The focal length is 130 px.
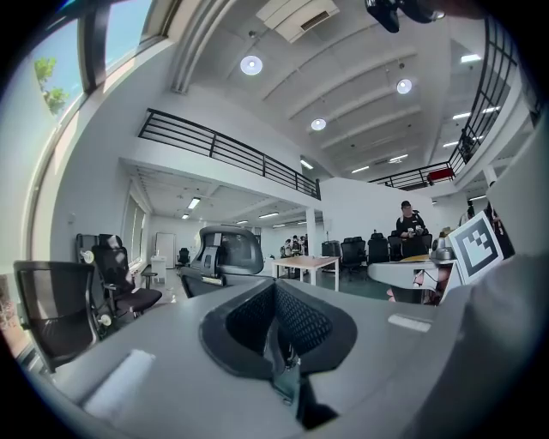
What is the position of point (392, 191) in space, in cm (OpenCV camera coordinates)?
(389.9, -84.2, 334.9)

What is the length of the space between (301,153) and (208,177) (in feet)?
14.097

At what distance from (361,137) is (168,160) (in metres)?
7.923

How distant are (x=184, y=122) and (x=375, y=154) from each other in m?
9.274

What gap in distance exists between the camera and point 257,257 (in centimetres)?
48.7

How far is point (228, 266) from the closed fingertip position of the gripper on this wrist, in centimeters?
41.9

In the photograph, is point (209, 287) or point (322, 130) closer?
point (209, 287)

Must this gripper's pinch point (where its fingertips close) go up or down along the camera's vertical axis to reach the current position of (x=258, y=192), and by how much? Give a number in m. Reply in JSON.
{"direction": "up", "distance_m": 0.661}

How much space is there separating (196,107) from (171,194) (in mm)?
2518

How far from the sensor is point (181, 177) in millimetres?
2563

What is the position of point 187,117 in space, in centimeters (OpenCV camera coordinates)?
(-196.0, -229.1, 219.9)

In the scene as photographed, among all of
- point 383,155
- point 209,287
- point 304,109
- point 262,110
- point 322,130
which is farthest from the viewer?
point 383,155

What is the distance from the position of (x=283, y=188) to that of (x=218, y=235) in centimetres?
337.5

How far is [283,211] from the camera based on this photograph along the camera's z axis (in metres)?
5.992

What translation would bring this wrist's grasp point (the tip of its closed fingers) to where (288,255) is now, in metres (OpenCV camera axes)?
(0.688, 1.688, 5.701)

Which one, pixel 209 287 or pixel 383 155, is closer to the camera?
pixel 209 287

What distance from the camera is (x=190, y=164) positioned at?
2.057 m

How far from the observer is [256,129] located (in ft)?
11.584

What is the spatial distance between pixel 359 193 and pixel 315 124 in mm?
2887

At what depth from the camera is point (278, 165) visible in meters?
4.020

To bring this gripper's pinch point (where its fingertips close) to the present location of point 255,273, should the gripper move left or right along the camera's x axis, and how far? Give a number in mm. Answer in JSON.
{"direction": "left", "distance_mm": 75}

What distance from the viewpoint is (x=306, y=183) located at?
5.051 meters

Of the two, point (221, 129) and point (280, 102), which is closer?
point (221, 129)

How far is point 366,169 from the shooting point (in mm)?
7440

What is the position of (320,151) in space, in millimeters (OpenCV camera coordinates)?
(2505, -3531, 6298)

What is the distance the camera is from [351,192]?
14.449 feet

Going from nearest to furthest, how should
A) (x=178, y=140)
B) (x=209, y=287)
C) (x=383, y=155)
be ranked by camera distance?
(x=209, y=287) → (x=178, y=140) → (x=383, y=155)
